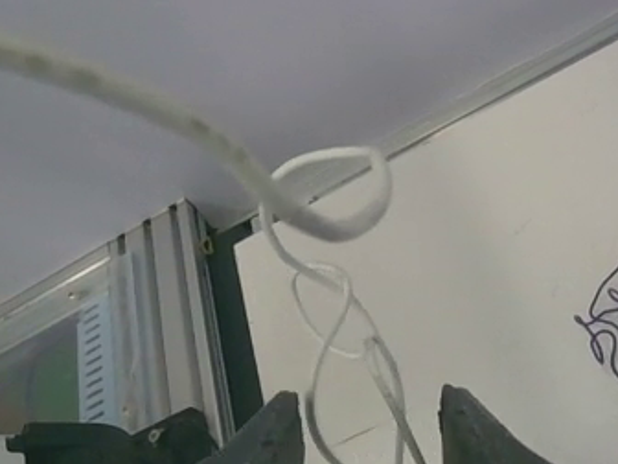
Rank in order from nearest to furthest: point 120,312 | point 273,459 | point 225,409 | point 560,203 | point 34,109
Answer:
point 273,459
point 560,203
point 225,409
point 34,109
point 120,312

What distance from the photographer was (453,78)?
0.63 m

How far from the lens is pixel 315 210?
589 mm

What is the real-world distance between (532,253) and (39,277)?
47.2 centimetres

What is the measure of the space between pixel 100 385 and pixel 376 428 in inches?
10.22

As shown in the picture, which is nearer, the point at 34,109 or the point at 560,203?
the point at 560,203

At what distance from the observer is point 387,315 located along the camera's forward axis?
0.50 metres

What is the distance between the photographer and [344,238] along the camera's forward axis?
21.46 inches

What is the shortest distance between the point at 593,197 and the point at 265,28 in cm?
27.1

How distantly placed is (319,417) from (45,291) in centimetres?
34.3

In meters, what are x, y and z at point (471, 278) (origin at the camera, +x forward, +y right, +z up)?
(0.485, 0.112, -0.032)

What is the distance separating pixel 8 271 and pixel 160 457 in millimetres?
287

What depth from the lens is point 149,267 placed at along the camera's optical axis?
0.65m

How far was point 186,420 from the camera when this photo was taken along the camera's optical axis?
518 millimetres

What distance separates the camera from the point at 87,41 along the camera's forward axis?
54.5 centimetres

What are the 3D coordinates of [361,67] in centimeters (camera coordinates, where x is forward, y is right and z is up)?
(60.2, 4.4, 13.2)

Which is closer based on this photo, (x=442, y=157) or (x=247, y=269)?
(x=442, y=157)

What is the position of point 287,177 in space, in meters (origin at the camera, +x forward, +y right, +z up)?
(0.648, -0.017, 0.046)

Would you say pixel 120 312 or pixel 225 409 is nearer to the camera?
pixel 225 409

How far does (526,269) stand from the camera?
1.534ft

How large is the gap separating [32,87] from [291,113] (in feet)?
0.65

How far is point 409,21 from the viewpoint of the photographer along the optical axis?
0.58 m

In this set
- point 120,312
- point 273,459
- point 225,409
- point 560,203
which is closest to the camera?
point 273,459
